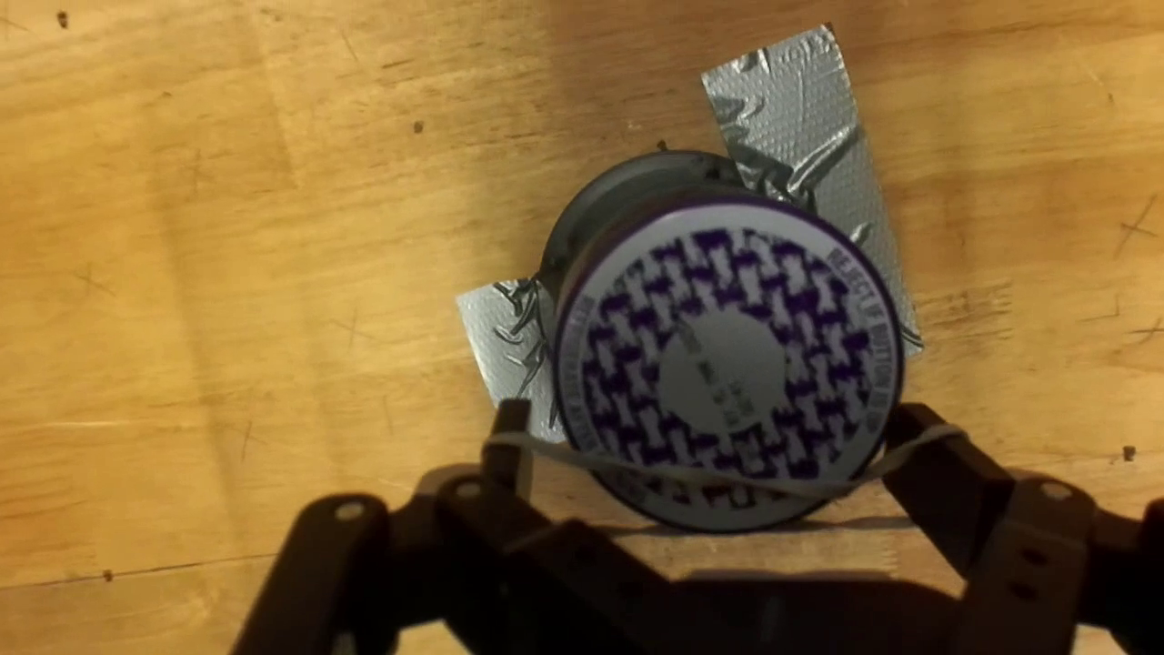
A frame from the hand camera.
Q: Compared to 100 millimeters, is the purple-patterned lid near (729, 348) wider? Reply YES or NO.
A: NO
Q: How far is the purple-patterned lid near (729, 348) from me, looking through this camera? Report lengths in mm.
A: 137
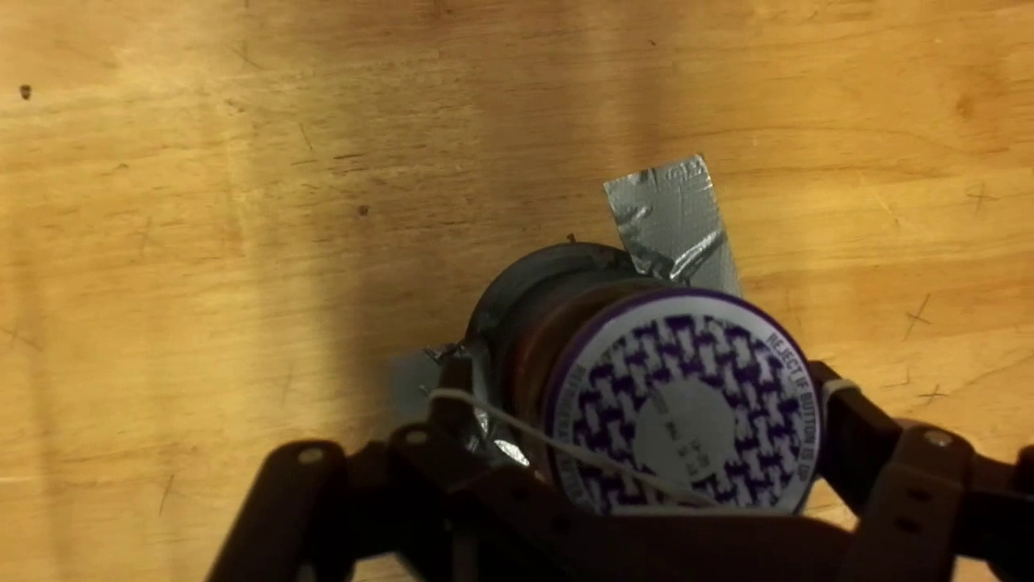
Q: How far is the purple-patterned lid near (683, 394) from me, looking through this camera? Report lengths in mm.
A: 136
